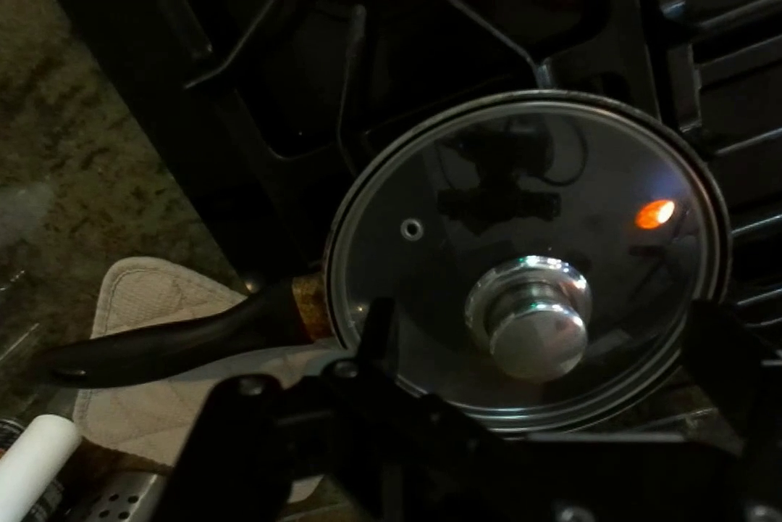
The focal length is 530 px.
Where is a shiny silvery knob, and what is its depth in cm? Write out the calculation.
Location: (529, 299)
Opposite edges: (521, 379), (532, 256)
Apparent size = √((532 − 521)² + (379 − 256)²) = 123 px
True size ≈ 5.7 cm
Distance = focal length × true size / apparent size = 530 × 5.7 / 123 = 24.6 cm
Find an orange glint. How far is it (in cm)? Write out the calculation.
Location: (654, 214)
Opposite edges: (636, 223), (675, 204)
Apparent size = √((675 − 636)² + (223 − 204)²) = 43 px
True size ≈ 1.9 cm
Distance = focal length × true size / apparent size = 530 × 1.9 / 43 = 23.4 cm
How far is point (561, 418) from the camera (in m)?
0.309
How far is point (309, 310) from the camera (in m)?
0.265
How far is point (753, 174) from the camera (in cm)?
32.8
